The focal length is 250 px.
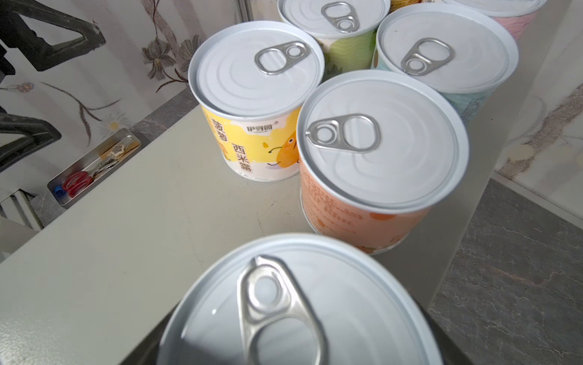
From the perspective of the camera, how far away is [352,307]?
3.07 inches

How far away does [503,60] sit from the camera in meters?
0.13

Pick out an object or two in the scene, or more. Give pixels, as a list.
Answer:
- metal tray [100,174]

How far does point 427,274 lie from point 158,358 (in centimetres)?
13.2

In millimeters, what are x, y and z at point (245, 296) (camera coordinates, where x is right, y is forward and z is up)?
(-14, 82, -33)

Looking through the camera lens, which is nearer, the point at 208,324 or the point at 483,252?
the point at 208,324

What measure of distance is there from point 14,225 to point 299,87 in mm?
672

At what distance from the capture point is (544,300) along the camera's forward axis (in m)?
0.44

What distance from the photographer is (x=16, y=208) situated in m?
0.59

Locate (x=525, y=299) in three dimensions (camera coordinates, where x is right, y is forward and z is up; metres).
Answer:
(0.404, 0.439, -0.188)

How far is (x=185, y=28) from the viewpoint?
692 mm

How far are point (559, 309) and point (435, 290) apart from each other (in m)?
0.49

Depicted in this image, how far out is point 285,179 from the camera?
177 millimetres

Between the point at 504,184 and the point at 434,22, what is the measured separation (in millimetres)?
558

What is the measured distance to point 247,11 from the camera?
77.3 centimetres

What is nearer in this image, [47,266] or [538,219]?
[47,266]

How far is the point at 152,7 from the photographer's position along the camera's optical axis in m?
0.60

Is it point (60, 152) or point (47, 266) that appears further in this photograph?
point (60, 152)
